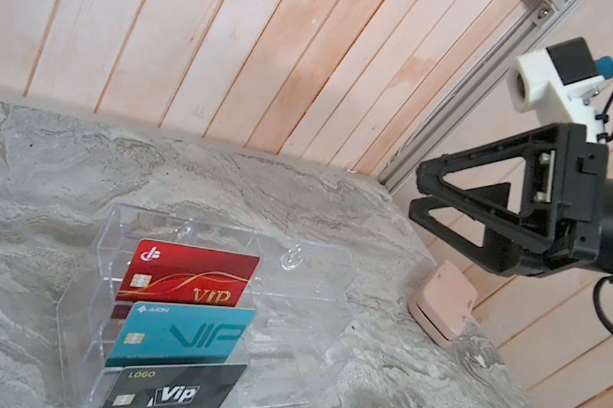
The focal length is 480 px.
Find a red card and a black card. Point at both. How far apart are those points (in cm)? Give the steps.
Red card: pixel (186, 273), depth ~ 28.6 cm
Black card: pixel (164, 396), depth ~ 28.4 cm
Gap in the image plane ~ 6.9 cm
Depth gap = 28.6 - 28.4 = 0.2 cm
Total distance = sqrt(gap in the image plane**2 + depth gap**2) = sqrt(6.9**2 + 0.2**2) = 6.9 cm
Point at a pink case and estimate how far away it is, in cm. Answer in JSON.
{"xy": [443, 301], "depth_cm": 60.2}
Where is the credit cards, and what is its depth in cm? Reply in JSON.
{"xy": [179, 333], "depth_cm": 28.6}
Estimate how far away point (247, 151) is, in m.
0.59
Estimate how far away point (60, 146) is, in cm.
40.6
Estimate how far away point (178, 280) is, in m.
0.29
